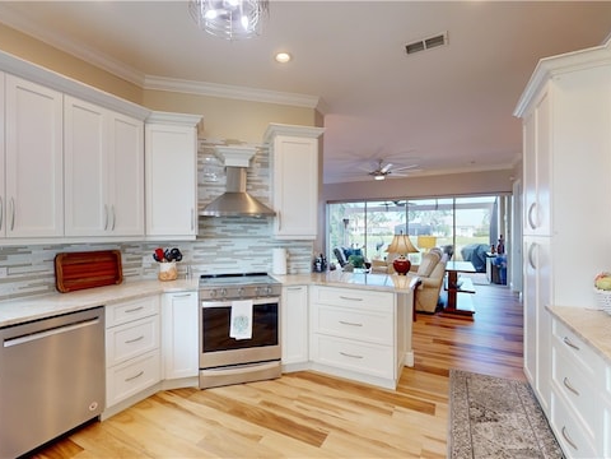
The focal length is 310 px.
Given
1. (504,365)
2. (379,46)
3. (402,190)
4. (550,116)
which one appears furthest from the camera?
(402,190)

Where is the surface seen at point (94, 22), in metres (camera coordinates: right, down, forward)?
(-1.54, -1.50, 2.17)

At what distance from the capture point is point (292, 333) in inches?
116

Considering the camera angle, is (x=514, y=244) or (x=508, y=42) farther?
(x=514, y=244)

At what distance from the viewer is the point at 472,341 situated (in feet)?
13.2

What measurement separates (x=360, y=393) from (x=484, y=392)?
41.2 inches

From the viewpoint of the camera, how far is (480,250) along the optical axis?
9.40 m

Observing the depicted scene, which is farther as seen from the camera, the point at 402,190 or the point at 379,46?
the point at 402,190

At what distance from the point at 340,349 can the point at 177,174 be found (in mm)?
2234

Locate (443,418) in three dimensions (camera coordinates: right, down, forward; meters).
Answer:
(1.01, 1.39, 2.36)

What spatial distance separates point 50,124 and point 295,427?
2.72m

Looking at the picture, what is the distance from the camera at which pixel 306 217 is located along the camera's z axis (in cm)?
324

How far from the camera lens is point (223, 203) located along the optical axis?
2953mm

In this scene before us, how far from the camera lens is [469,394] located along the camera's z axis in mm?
2691

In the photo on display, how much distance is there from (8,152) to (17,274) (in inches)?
34.7

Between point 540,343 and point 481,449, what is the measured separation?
887 millimetres

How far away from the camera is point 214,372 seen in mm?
2663

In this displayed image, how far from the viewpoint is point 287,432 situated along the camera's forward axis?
213 centimetres

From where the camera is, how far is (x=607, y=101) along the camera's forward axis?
200 cm

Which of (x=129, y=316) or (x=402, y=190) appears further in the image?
(x=402, y=190)

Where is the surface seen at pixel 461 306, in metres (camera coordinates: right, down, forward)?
(2.79, 1.39, 5.80)

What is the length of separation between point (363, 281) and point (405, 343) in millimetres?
856

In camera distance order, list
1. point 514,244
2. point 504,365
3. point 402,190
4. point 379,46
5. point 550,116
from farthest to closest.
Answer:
point 402,190
point 514,244
point 504,365
point 379,46
point 550,116
